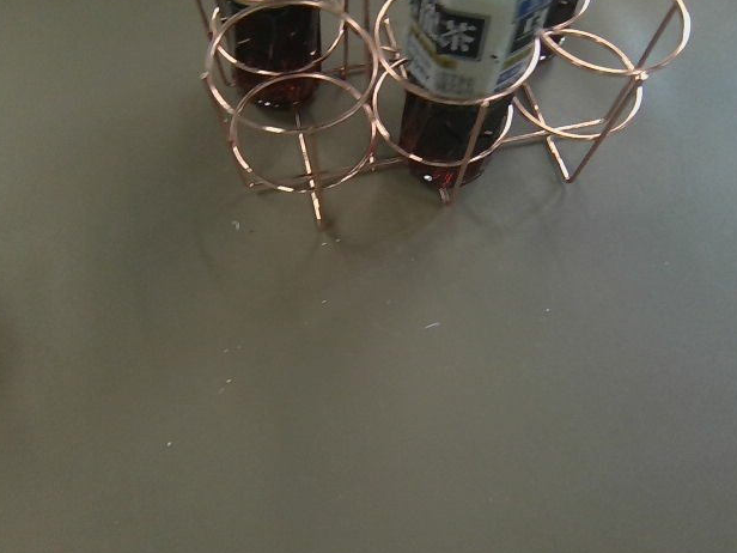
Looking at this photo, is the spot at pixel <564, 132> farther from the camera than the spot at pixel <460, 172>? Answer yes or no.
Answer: yes
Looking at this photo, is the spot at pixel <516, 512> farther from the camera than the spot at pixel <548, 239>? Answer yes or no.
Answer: no
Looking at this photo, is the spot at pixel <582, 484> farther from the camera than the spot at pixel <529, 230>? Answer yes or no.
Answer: no
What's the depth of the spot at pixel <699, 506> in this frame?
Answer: Maybe 320 millimeters.
